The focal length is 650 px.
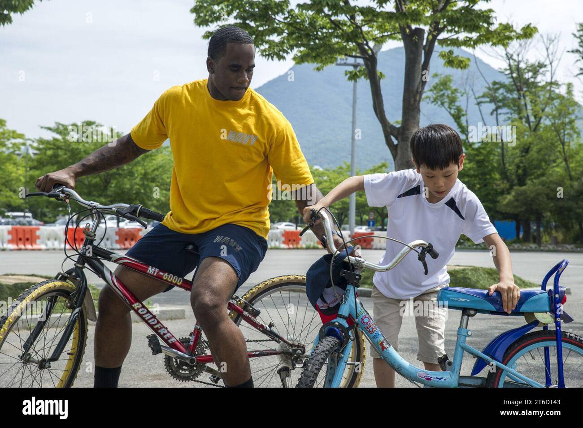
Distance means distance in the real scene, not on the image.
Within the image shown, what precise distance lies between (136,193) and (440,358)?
3147 centimetres

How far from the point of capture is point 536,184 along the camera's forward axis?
36281mm

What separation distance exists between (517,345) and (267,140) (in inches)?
60.2

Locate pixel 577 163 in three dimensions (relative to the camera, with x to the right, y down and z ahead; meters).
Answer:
(16.92, -3.00, 38.16)

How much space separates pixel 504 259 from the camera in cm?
294

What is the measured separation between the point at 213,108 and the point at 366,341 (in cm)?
169

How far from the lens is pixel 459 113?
1623 inches

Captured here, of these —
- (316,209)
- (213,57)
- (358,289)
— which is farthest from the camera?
(358,289)

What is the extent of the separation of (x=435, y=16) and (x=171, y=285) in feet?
29.1

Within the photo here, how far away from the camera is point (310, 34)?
1205 cm

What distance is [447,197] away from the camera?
10.7 feet

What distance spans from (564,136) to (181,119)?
38.0 m

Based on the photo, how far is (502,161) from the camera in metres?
40.3

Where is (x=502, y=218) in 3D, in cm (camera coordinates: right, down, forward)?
(1355, 32, 4147)

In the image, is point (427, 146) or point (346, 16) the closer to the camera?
point (427, 146)

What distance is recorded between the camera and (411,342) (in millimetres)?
6180

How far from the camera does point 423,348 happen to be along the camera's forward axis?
3312 mm

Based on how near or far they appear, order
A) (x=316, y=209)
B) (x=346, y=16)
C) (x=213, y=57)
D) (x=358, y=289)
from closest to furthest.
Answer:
(x=316, y=209) < (x=213, y=57) < (x=358, y=289) < (x=346, y=16)

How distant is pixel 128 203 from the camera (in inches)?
1374

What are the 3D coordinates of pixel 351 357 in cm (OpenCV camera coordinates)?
(32, 77, 344)

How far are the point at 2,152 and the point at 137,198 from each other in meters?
9.04

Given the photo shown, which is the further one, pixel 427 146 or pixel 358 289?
pixel 358 289

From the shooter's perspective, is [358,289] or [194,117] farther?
[358,289]
